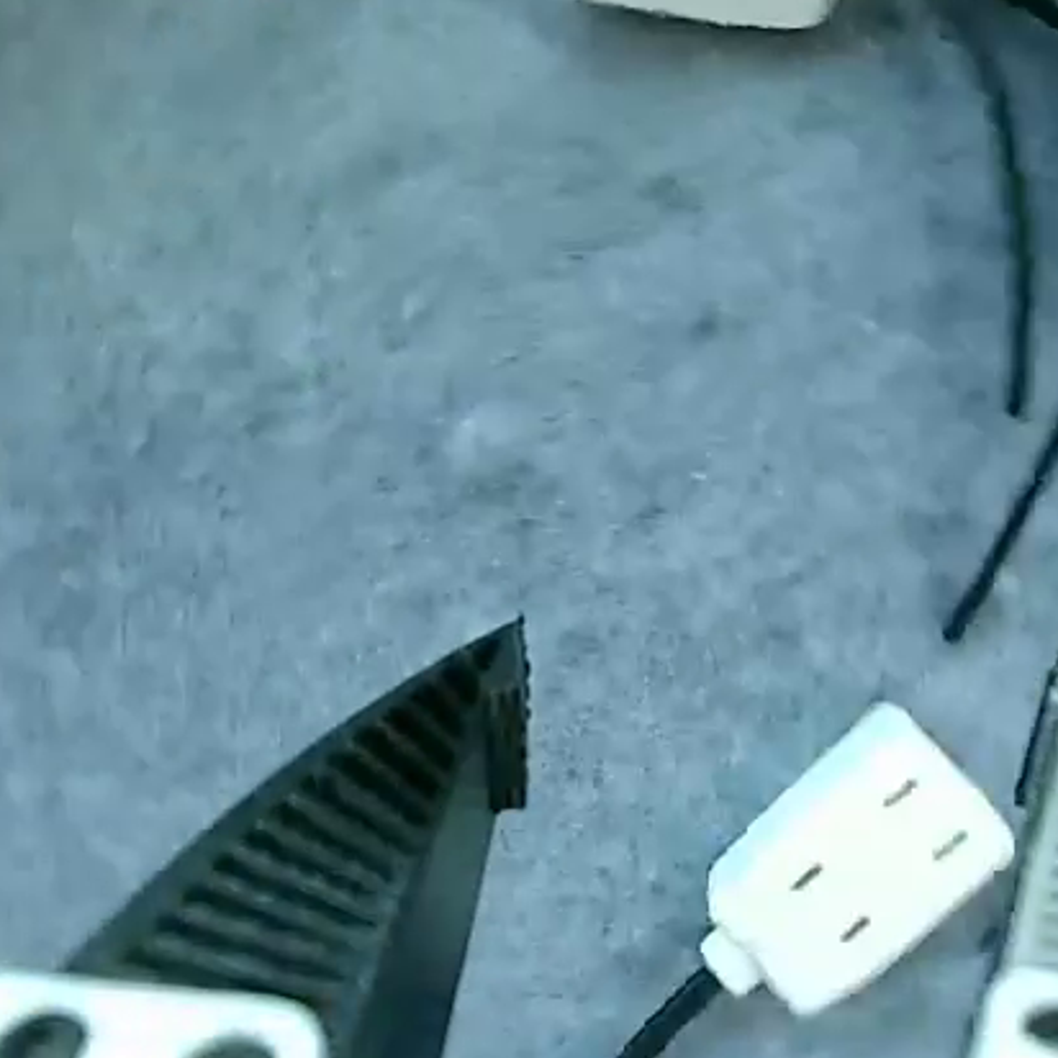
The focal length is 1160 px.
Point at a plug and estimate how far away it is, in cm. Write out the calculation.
Location: (882, 841)
Edge pixels: (726, 988), (956, 771)
Span in pixels = sqrt((956 - 726)^2 + (988 - 771)^2) = 316 px
Physical span ≈ 5.6 cm
Depth = focal length * physical span / span in pixels = 1160 * 5.6 / 316 = 20.6 cm
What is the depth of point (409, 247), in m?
0.22
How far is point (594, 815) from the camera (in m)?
0.22
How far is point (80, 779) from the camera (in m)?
0.24
